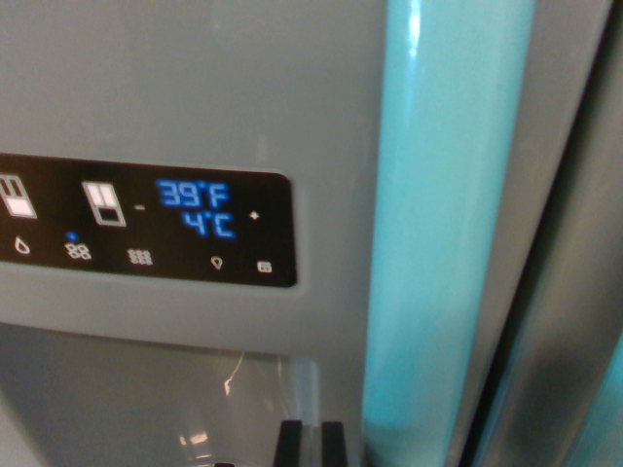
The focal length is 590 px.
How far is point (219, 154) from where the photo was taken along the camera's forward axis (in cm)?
13.8

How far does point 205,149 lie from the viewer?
0.452ft

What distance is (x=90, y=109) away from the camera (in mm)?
138

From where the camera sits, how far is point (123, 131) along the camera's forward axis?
0.139 metres

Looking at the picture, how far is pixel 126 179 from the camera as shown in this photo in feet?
0.481

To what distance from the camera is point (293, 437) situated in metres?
0.133
